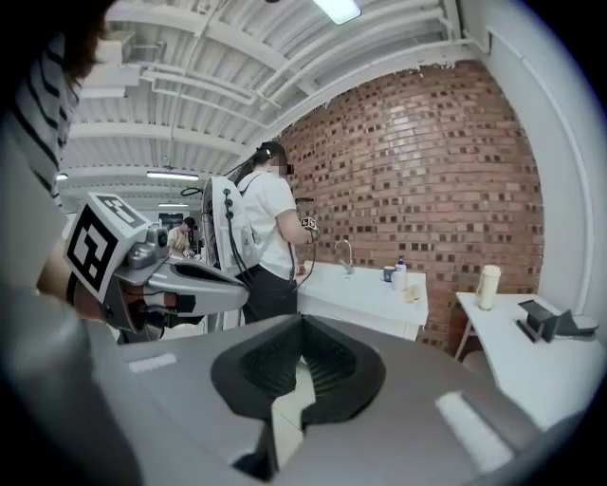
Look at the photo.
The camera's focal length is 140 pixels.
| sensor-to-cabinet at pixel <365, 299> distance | 0.578 meters. |
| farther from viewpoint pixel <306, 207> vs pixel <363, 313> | Pixel <306, 207>. |
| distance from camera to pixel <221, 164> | 2.879 meters. |
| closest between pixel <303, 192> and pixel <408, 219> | Pixel <408, 219>. |
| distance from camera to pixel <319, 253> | 1.274 meters. |
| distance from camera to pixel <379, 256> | 0.935 meters. |
